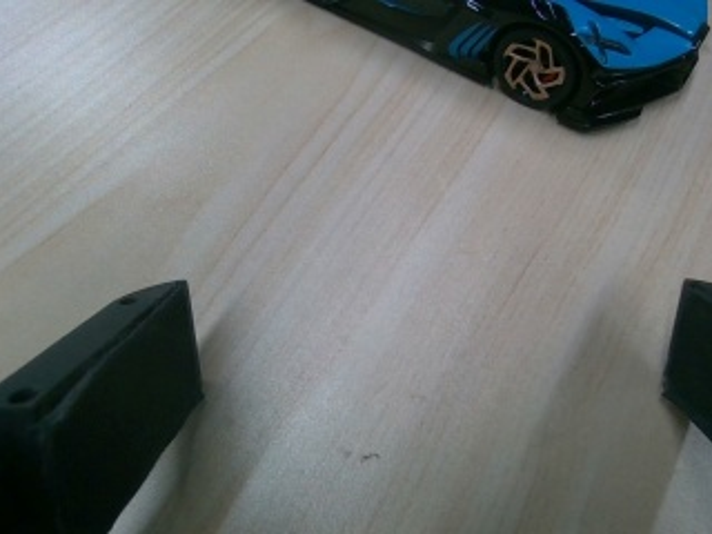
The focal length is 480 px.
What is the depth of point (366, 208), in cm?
11.7
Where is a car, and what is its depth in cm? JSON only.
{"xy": [584, 58], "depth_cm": 11.3}
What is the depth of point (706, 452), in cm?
9.3
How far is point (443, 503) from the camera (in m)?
0.089
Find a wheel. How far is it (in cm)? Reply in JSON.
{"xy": [535, 63], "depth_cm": 12.2}
